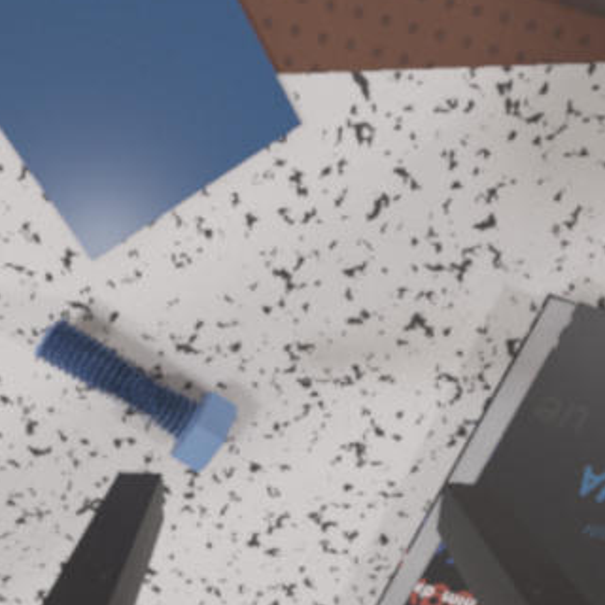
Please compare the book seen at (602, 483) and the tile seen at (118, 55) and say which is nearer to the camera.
tile
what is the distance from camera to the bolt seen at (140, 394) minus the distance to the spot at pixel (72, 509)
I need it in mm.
-30
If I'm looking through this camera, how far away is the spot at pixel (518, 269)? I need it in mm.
195
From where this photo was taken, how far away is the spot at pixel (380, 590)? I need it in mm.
222
